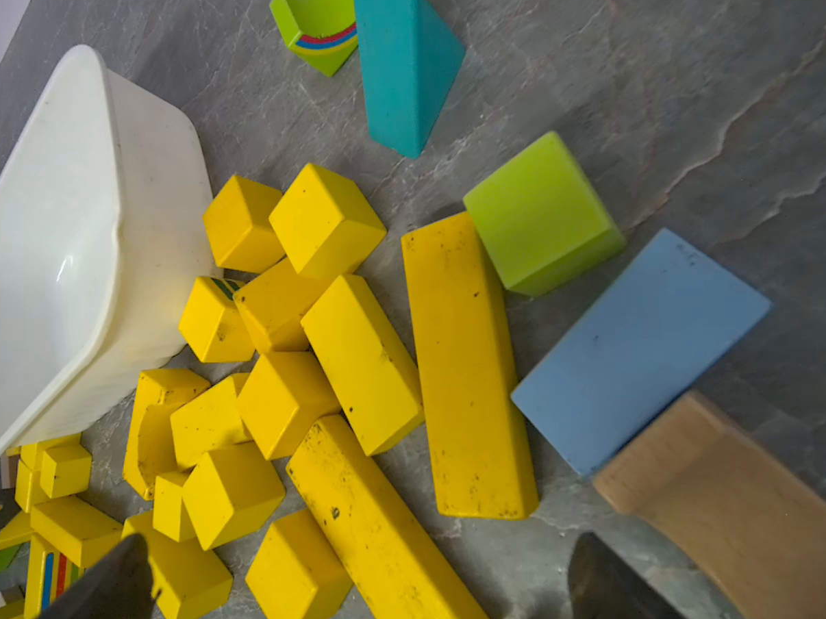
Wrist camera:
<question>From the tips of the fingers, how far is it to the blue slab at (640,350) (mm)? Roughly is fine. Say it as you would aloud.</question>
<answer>eighty-seven millimetres</answer>
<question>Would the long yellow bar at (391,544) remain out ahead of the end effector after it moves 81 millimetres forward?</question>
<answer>no</answer>
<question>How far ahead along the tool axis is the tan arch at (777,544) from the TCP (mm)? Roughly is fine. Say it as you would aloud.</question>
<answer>eight millimetres</answer>
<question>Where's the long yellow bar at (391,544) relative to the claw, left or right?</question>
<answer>right</answer>
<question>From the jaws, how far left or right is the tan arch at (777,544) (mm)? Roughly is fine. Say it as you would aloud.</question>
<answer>right by ninety-four millimetres</answer>
